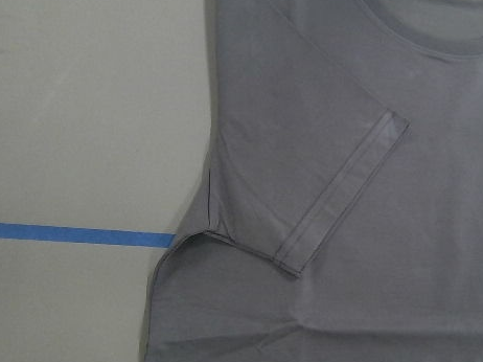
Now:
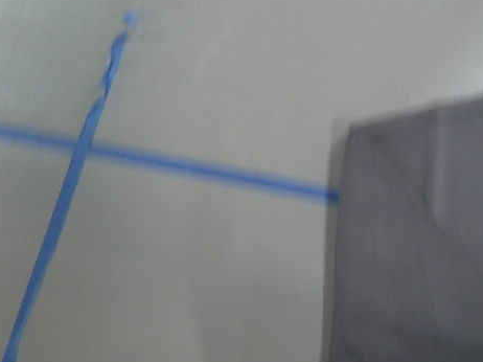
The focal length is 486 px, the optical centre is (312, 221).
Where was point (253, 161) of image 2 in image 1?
[106, 213]
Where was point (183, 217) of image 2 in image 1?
[33, 283]
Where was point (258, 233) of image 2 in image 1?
[120, 289]
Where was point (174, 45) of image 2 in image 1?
[0, 92]
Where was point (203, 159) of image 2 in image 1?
[49, 217]
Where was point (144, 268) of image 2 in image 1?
out of view
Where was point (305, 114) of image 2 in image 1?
[158, 157]
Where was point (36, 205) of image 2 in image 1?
out of view
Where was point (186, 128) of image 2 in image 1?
[25, 184]
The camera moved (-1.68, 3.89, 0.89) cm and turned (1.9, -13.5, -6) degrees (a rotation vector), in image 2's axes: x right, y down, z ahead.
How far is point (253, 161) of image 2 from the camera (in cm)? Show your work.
In image 1: (106, 213)
Lens distortion: small
Corrected for the turn = (106, 213) rotated by (-1.9, 13.5, 6) degrees = (232, 215)
Shift in y = 215 - 161 = 54 px
Pixels from centre = 215 - 221 = -6 px
Depth = (focal length × move down - pixels from centre × move ahead) / shift = (486 × 3.89 - (-6) × 0.89) / 54 = (1890.54 - (-5.34)) / 54 = 1895.88 / 54 = 35.1 cm
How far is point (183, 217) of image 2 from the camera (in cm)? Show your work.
In image 1: (33, 283)
Lens distortion: small
Corrected for the turn = (33, 283) rotated by (-1.9, 13.5, 6) degrees = (163, 271)
Shift in y = 271 - 217 = 54 px
Pixels from centre = 271 - 221 = 50 px
Depth = (focal length × move down - pixels from centre × move ahead) / shift = (486 × 3.89 - 50 × 0.89) / 54 = (1890.54 - 44.5) / 54 = 1846.04 / 54 = 34.2 cm
